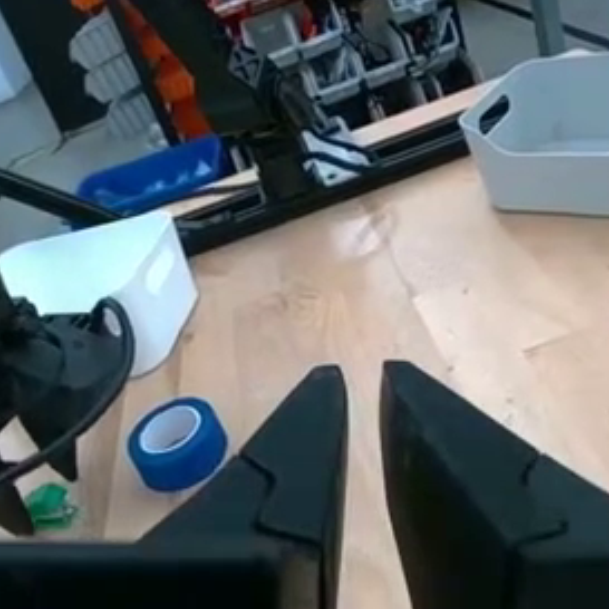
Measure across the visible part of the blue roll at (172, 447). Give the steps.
Real size ≈ 5.7 cm
Opposite edges: (136, 466), (220, 424)
Size in the image = √((220 − 136)² + (466 − 424)²) = 94 px
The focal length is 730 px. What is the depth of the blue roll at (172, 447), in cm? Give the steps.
Depth = focal length × real size ÷ size in the image = 730 × 5.7 ÷ 94 = 44.3 cm
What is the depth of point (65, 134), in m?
4.512
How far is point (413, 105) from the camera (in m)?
2.329
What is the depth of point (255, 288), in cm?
64.2
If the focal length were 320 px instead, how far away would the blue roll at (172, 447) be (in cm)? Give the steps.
Depth = focal length × real size ÷ size in the image = 320 × 5.7 ÷ 94 = 19.4 cm
